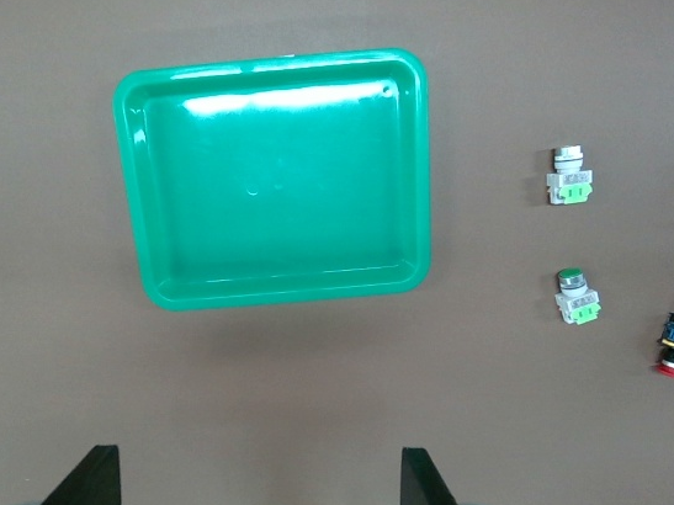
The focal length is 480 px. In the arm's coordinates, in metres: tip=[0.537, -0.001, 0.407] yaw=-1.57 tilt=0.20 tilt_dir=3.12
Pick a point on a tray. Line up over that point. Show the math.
Tray: pixel (276, 173)
Where the gripper would land: (284, 230)
Offset right in the picture ≈ -0.007 m
Offset up in the picture ≈ 0.067 m
Picture right, in the arm's axes = (cos(yaw), sin(yaw)) = (cos(-1.57), sin(-1.57)) = (0.001, -1.000)
Picture up, in the arm's axes = (-sin(yaw), cos(yaw)) = (1.000, 0.001)
Move = offset right * picture right + offset up * picture up = -0.007 * (0.001, -1.000) + 0.067 * (1.000, 0.001) = (0.067, 0.007) m
New position = tip + move = (0.537, -0.001) + (0.067, 0.007) = (0.604, 0.006) m
Length of the move = sqrt(0.067^2 + 0.007^2) = 0.067 m
Lined up before the move (within 0.02 m)? 0.067 >= 0.02, so no
